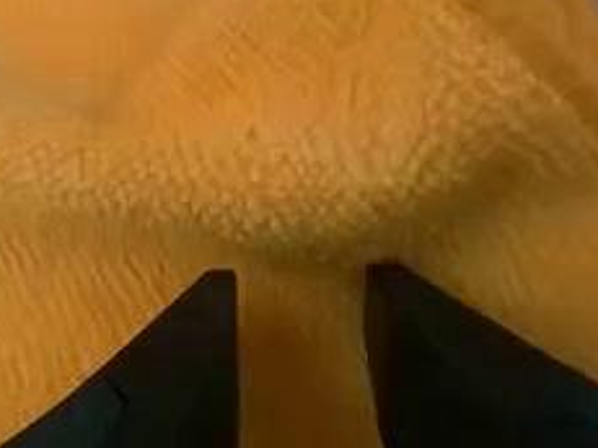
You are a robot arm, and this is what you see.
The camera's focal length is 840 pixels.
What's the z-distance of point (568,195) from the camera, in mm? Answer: About 122 millimeters
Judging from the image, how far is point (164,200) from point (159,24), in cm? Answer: About 3.9 centimeters
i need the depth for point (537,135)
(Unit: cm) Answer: About 12.3 centimeters
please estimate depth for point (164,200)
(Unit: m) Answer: About 0.124 meters
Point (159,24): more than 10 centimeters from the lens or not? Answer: Yes
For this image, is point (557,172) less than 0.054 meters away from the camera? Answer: No
